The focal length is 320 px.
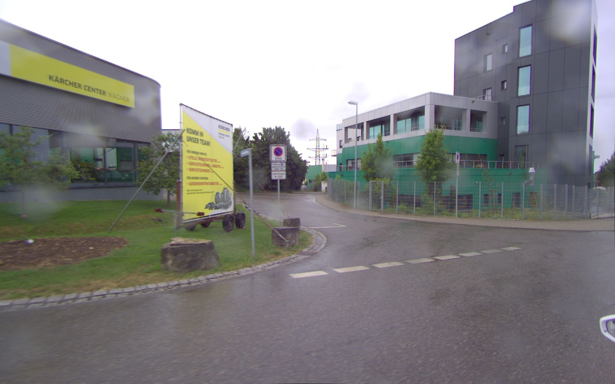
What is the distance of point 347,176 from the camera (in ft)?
122

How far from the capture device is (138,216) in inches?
603

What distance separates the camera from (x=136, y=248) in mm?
7470

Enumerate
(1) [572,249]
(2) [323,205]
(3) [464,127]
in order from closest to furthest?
1. (1) [572,249]
2. (2) [323,205]
3. (3) [464,127]

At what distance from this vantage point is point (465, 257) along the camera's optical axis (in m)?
7.66

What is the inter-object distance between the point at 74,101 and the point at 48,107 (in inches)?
62.5

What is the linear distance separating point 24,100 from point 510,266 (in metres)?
21.5

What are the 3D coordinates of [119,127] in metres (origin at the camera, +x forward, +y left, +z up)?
(21.34, 12.85, 4.35)

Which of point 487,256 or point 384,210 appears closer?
point 487,256

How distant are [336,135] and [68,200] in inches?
1896

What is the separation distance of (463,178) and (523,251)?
2097 centimetres

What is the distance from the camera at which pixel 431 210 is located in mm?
20189

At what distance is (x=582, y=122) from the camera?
30.8 m

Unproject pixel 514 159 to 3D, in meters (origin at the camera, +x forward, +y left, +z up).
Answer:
(35.02, -22.77, 3.67)

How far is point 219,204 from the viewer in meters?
12.6

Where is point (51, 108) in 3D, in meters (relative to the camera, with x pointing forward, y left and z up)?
(16.98, 13.91, 4.42)

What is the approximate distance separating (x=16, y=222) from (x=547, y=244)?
700 inches

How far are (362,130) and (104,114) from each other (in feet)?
101

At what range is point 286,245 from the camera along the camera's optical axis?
8.84 m

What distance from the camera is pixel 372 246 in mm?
8995

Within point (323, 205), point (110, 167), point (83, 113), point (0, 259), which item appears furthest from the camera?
point (110, 167)

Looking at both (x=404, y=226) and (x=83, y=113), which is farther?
(x=83, y=113)

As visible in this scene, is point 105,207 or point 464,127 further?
point 464,127
